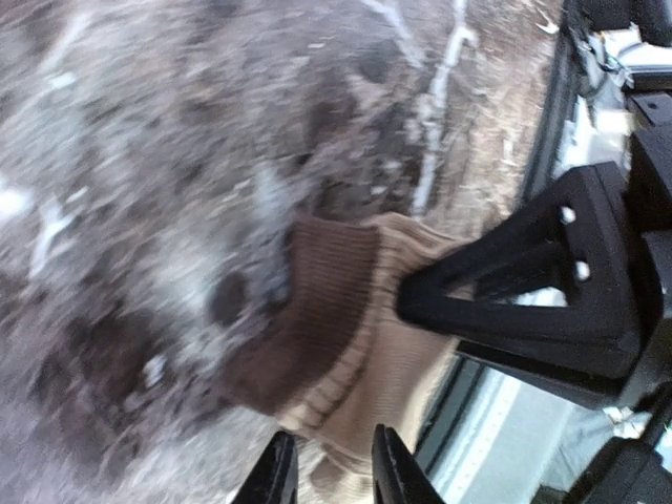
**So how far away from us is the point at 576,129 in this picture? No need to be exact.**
28 cm

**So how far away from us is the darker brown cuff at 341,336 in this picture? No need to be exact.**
11 cm

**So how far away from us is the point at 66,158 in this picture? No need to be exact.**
7 cm

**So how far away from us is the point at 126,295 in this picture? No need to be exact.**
8 cm

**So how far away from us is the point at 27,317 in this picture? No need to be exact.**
7 cm

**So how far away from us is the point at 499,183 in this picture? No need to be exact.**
19 cm

